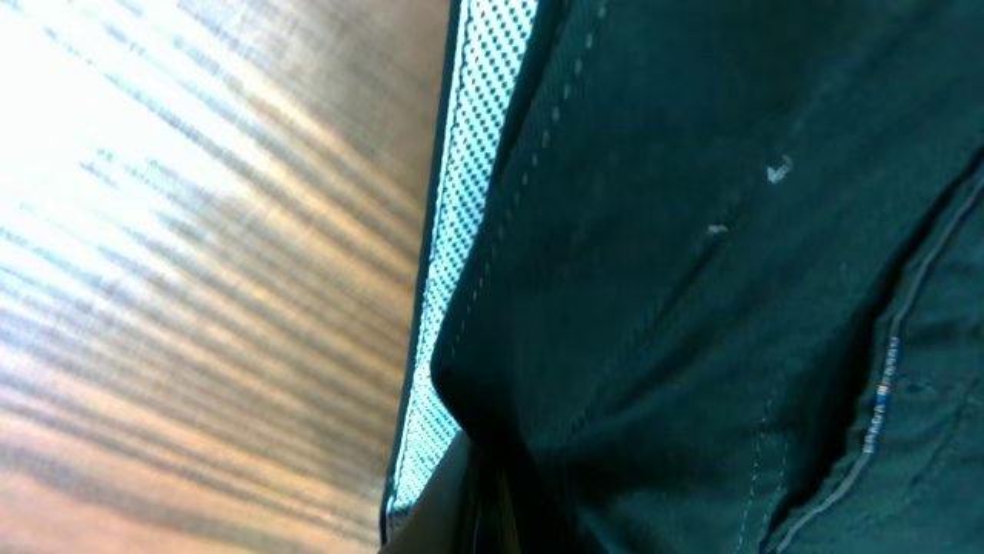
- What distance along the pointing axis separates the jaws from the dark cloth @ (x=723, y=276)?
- approx. 1.5 in
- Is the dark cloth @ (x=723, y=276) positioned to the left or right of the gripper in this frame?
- right
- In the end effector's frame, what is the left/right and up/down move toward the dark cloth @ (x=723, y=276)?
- right: 2.2 in, up: 0.8 in
